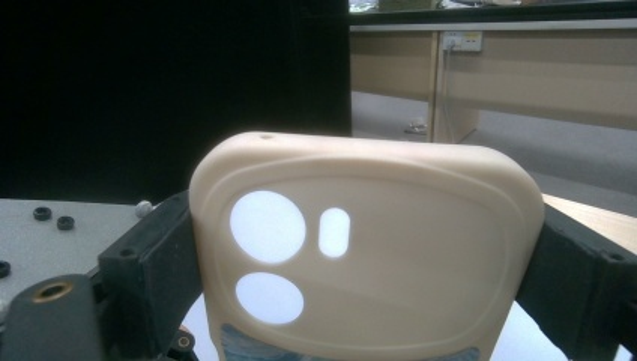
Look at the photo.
From the spot at column 513, row 134, how far is the spot at column 272, row 15? [metres] Round it. Digits only. Answer: 1.6
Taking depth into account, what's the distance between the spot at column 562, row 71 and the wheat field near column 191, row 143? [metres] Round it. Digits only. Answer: not visible
Length of the straight line joining the spot at column 353, row 340 and the spot at column 361, row 72? [metres] Round it. Digits only. Answer: 2.0
